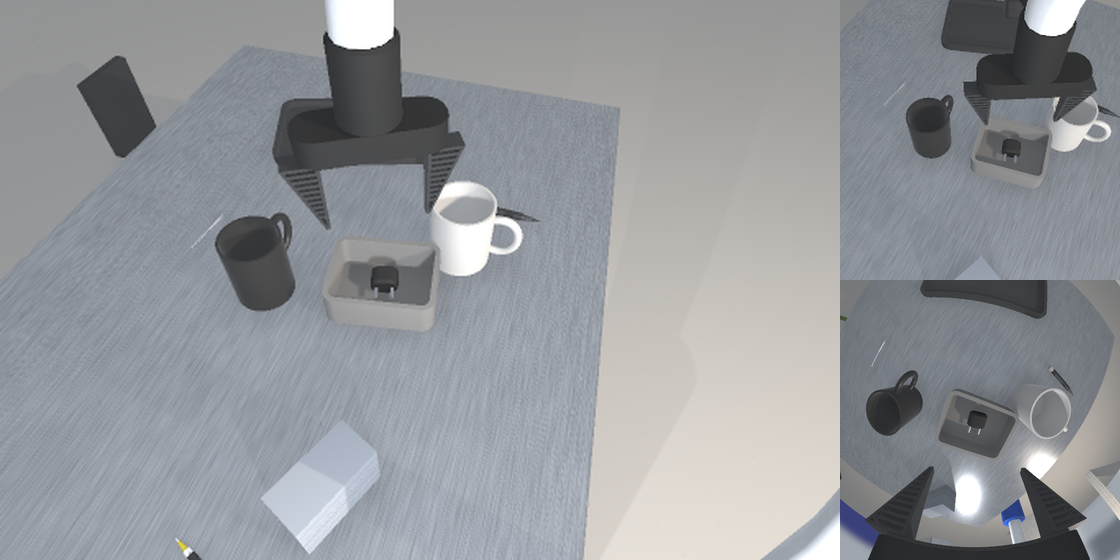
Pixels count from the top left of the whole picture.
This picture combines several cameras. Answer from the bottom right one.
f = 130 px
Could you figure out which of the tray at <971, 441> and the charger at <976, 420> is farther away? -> the tray
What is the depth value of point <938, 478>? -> 30.3 cm
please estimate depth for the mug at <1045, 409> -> 24.6 cm
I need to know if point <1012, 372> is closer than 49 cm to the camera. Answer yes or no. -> yes
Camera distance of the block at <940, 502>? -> 25.6 cm
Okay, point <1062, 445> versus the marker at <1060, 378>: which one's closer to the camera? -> the marker at <1060, 378>
